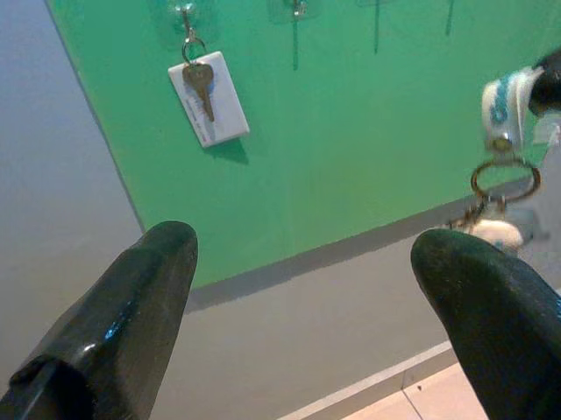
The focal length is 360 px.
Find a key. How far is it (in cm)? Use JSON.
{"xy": [197, 74], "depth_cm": 30.8}
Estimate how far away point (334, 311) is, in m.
0.603
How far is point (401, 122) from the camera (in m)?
0.429
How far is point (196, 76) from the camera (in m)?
0.309
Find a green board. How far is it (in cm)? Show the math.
Position in the image: (365, 139)
Edge pixels: (304, 19), (304, 250)
Apparent size = 250 - 19 = 231 px
True size: about 27.2 cm
Depth = focal length * true size / apparent size = 360 * 27.2 / 231 = 42.4 cm
